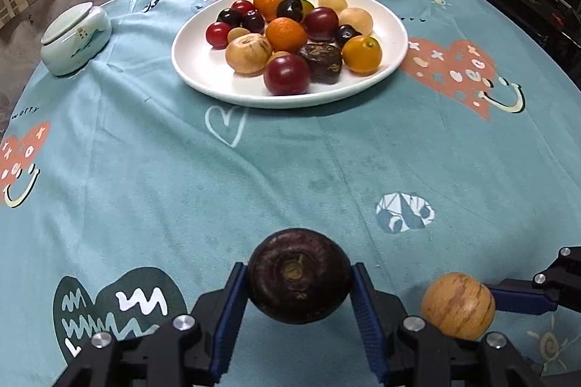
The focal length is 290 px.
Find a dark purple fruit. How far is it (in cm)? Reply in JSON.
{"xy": [299, 281], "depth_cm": 10.4}
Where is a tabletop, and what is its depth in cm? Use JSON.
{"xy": [149, 180], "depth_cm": 22.1}
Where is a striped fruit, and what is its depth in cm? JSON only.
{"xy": [457, 305], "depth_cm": 11.3}
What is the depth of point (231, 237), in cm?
19.5
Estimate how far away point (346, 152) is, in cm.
22.0
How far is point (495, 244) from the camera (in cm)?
18.2
